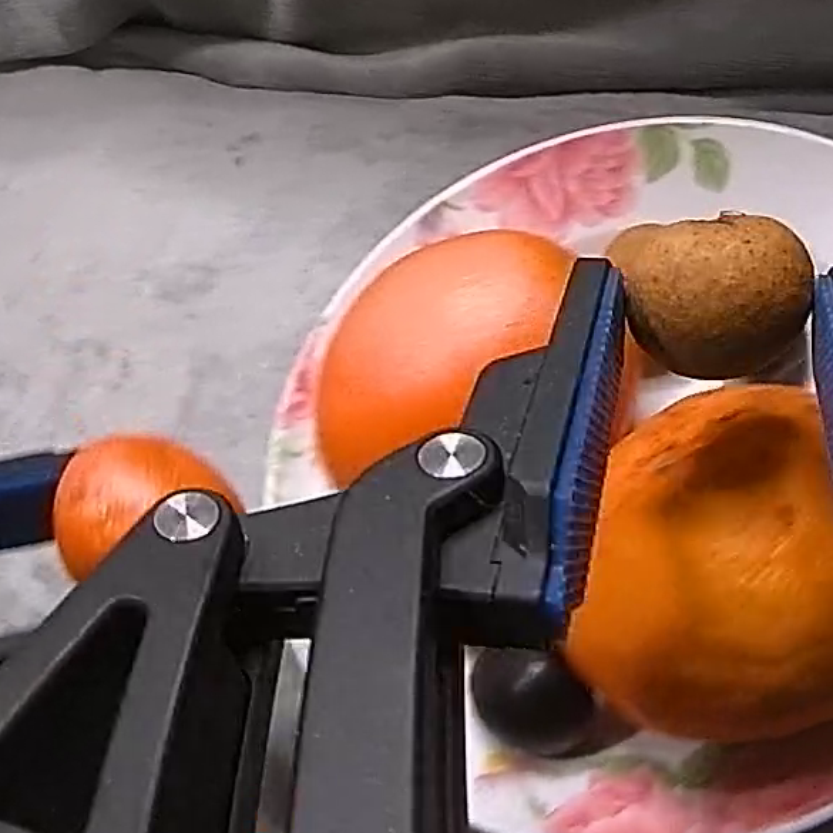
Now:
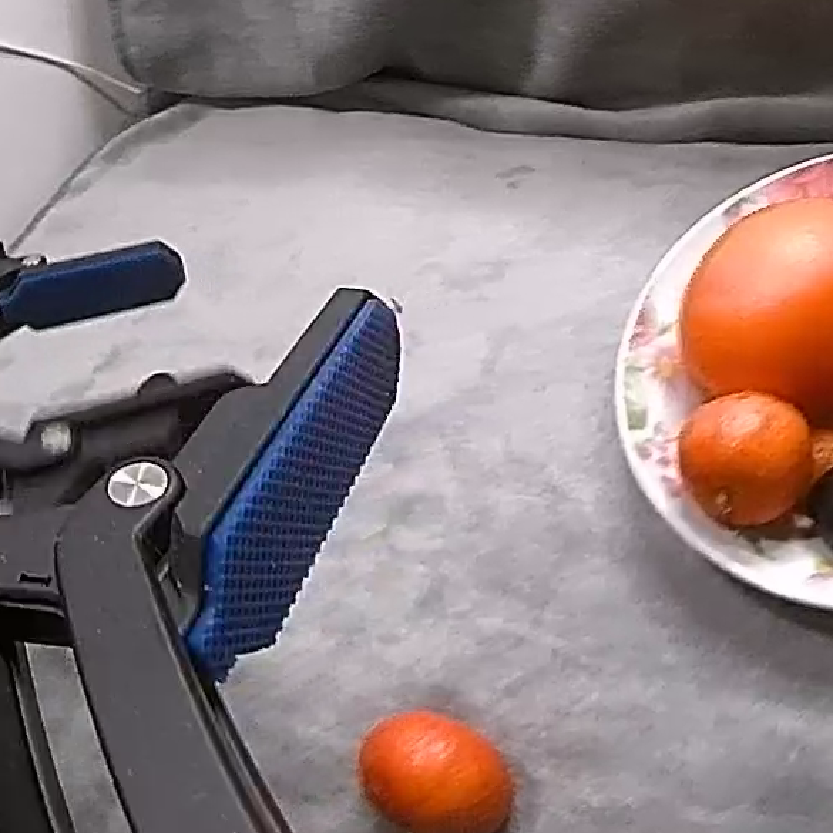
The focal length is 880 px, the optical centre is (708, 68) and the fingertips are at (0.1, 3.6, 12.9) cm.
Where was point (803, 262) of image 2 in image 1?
[466, 327]
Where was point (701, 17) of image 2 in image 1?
out of view
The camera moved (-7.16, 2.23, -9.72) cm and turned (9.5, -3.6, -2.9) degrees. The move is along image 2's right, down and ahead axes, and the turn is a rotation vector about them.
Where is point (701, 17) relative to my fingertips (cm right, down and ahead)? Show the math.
Same point in image 1: out of view, so can't triangulate
Estimated depth ≈ 37.2 cm
Right of the camera = (x − centre x) × depth / focal length = (701 − 708) × 37.2 / 880 = -0.3 cm
Down from the camera = (y − centre y) × depth / focal length = (17 − 68) × 37.2 / 880 = -2.2 cm
From the fingertips = (right, down, depth) − fingertips = (-0.3, -2.2, 37.2) − (0.1, 3.6, 12.9) = (-0.4, -5.8, 24.3) cm
If I closed now, would that point be between the fingertips? no
